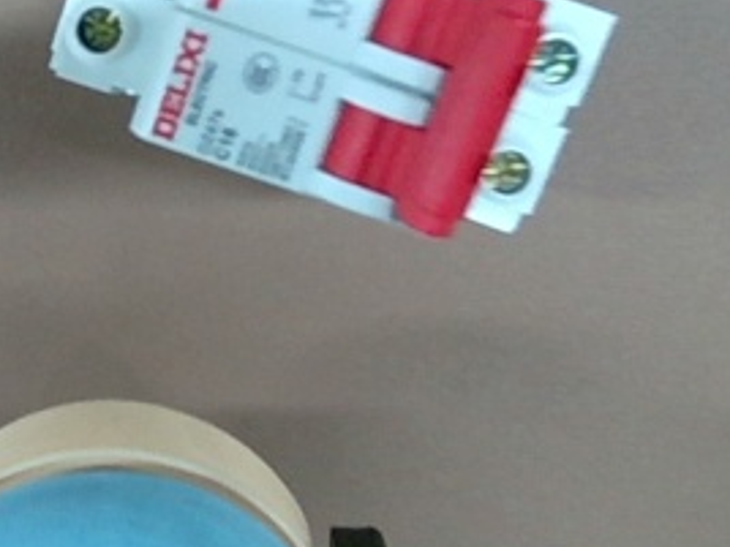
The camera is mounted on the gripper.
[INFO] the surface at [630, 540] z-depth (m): 0.235
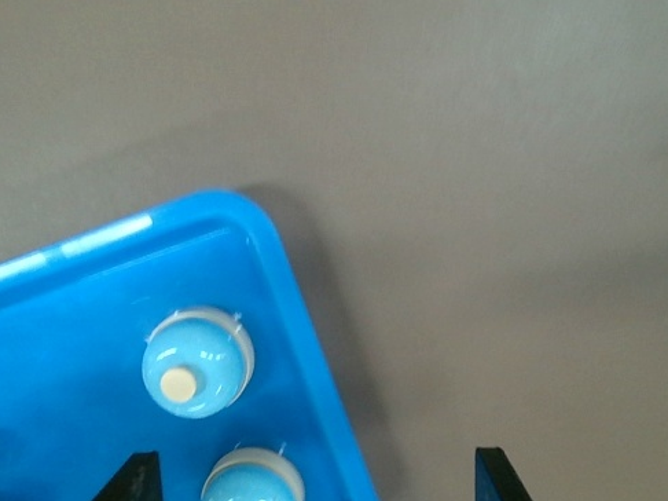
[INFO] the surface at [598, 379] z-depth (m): 0.312
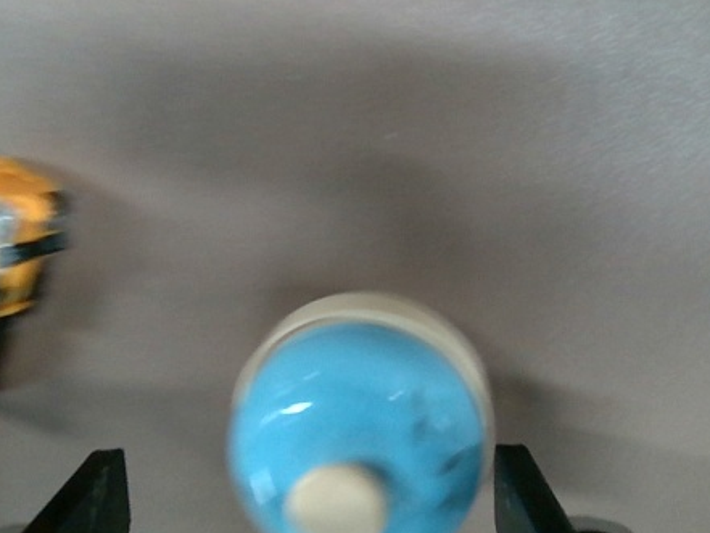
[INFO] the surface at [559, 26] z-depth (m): 0.135
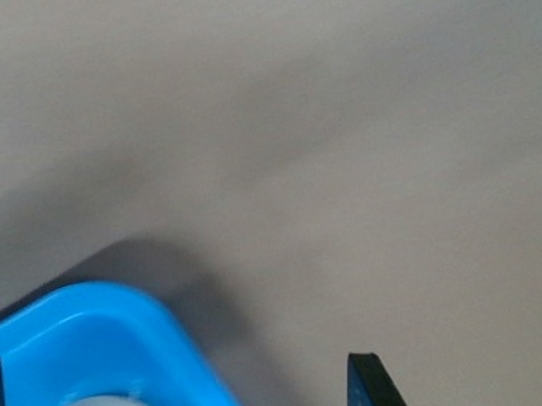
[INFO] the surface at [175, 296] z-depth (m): 0.271
